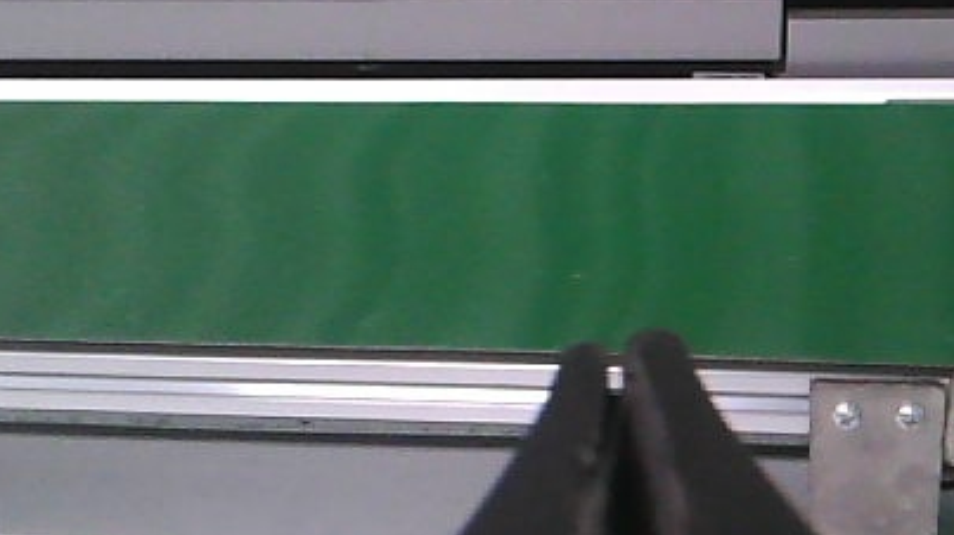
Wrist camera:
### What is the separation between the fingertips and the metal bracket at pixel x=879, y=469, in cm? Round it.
20 cm

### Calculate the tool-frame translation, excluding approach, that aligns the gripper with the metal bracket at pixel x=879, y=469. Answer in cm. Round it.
right by 7 cm, down by 12 cm

